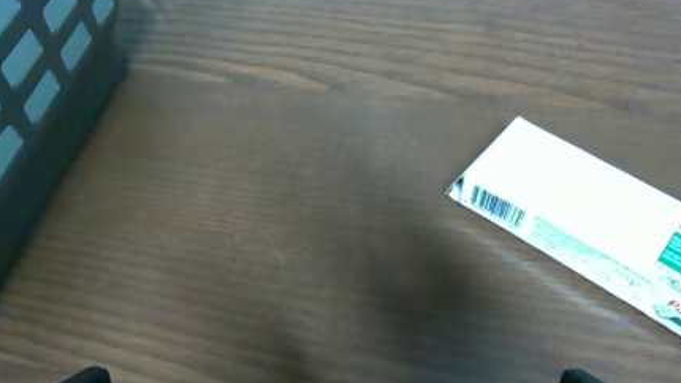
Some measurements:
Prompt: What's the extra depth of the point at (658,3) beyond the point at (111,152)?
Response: That's about 6.1 cm.

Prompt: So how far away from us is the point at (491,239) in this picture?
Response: That's 24.4 cm.

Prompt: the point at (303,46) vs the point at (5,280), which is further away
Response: I think the point at (303,46).

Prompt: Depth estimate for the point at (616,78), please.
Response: 30.5 cm from the camera.

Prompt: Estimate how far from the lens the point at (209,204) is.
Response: It's about 26.0 cm away.

